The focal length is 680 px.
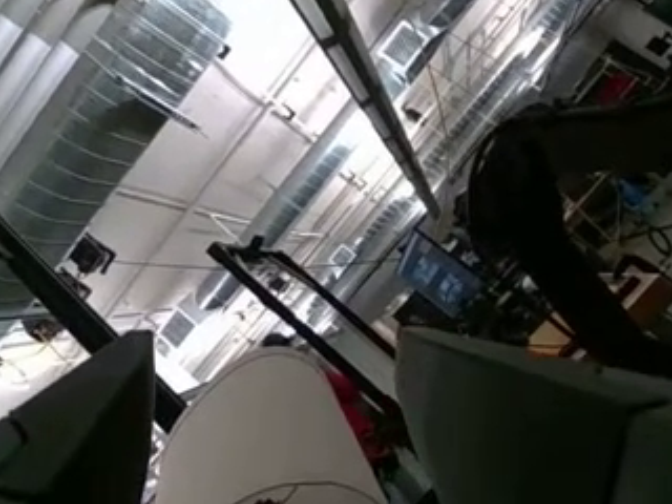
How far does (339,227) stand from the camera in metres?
5.627

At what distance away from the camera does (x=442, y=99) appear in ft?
18.223

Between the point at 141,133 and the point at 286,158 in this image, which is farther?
the point at 286,158

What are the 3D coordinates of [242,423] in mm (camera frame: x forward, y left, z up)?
(603, 84, -152)

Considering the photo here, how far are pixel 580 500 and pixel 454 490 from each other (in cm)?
2.8

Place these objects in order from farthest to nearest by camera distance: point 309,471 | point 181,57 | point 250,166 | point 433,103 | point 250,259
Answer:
1. point 433,103
2. point 250,166
3. point 181,57
4. point 250,259
5. point 309,471

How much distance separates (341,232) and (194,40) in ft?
9.579

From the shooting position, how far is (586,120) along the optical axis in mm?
529

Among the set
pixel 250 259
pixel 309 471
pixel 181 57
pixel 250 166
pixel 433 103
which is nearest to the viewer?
pixel 309 471

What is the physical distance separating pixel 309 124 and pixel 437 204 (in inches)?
51.30

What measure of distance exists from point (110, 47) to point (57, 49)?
0.906 ft

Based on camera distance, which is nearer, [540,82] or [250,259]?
[250,259]

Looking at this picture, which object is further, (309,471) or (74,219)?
(74,219)

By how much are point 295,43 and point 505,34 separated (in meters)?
2.140

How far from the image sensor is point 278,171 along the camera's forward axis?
5.290 metres

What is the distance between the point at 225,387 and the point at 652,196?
5.518 m

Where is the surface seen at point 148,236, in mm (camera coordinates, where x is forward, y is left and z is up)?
(4366, 1237, 104)

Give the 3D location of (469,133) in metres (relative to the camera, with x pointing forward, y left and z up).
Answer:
(5.673, -1.029, 0.946)

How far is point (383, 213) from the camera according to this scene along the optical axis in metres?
5.673

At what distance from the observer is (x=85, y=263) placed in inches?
143.93

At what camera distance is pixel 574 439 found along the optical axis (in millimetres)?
69

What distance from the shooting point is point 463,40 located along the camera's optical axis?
5536mm

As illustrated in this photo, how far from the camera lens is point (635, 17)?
5590 millimetres
